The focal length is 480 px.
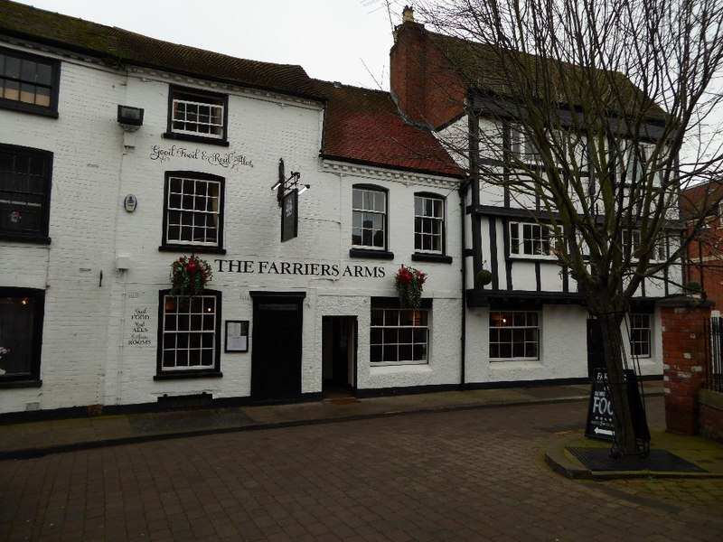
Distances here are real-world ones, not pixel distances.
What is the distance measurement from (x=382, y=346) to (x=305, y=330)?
2.47 meters

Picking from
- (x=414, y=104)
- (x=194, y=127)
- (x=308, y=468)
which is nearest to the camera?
(x=308, y=468)

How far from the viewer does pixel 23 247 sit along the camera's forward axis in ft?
32.7

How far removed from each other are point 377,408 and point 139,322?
5.89 meters

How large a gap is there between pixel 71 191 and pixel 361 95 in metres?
10.4

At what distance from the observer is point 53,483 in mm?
6516

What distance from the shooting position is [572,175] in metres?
7.43

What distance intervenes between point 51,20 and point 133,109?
3.56m

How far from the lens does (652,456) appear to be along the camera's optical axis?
7.32 metres

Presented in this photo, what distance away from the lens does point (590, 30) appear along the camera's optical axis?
269 inches

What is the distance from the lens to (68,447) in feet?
26.8

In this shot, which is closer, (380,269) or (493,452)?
(493,452)

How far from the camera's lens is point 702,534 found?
491cm

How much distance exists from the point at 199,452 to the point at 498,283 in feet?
31.7

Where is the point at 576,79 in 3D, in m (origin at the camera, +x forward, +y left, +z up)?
(7.48, -3.38, 3.01)

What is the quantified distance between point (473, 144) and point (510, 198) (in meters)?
4.04

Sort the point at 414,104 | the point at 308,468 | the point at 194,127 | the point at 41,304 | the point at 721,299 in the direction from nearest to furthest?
the point at 308,468 < the point at 41,304 < the point at 194,127 < the point at 414,104 < the point at 721,299

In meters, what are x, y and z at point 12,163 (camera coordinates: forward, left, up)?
(10.12, 7.44, 2.28)

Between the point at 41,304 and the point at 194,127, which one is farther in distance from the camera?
the point at 194,127

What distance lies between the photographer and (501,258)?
1448cm

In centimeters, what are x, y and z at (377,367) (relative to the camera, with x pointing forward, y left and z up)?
(1343, -45, -272)

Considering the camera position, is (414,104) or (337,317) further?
(414,104)

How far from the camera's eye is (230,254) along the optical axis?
1176 centimetres
